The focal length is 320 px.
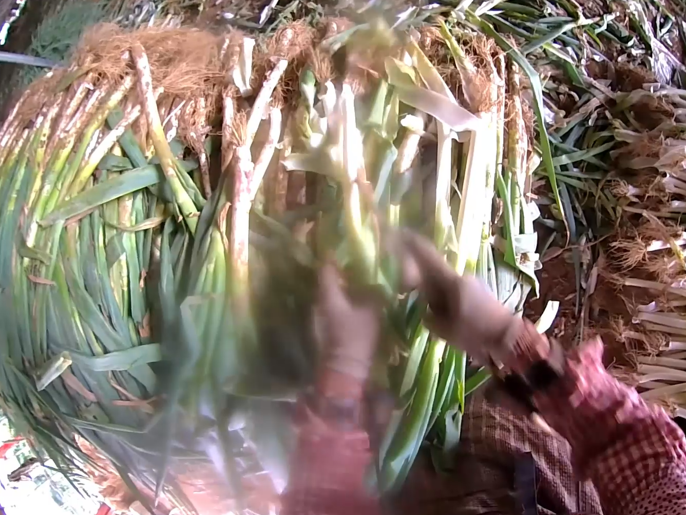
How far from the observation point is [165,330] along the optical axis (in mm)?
443

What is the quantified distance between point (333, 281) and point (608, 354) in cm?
78.4

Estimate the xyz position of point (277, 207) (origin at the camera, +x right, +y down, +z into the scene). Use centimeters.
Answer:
(-10.7, -8.0, 50.0)

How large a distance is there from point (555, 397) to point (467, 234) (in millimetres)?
280

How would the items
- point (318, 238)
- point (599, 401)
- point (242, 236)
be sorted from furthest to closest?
point (318, 238)
point (242, 236)
point (599, 401)

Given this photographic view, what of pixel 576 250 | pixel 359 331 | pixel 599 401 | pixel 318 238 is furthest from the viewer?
pixel 576 250

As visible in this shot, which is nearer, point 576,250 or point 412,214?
point 412,214

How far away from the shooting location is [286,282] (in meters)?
0.490

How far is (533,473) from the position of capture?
0.970 feet

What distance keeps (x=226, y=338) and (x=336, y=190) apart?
0.885 feet

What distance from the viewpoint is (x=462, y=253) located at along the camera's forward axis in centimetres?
44.3

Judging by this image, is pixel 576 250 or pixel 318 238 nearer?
pixel 318 238

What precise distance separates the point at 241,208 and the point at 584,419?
486 mm

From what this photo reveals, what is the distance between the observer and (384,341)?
0.370 m

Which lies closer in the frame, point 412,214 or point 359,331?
point 359,331

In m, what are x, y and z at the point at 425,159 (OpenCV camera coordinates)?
(0.140, -0.171, 0.516)

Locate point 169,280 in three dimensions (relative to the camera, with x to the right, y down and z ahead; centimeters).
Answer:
(-28.1, 3.3, 45.4)

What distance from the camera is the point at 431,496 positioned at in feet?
1.185

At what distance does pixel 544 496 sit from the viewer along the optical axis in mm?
256

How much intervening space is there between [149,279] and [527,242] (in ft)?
2.338

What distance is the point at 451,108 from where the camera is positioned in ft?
1.497

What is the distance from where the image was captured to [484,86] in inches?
18.12

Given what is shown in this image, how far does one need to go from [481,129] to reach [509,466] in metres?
0.540
